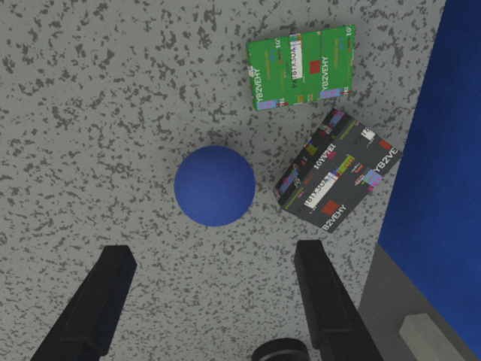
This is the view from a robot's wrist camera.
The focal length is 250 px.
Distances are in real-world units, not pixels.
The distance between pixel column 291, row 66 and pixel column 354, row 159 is 0.090 meters.
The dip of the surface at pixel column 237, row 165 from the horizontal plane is 65 degrees.
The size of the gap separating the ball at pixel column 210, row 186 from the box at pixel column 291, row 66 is 0.035 meters.
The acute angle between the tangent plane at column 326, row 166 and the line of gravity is 90 degrees.
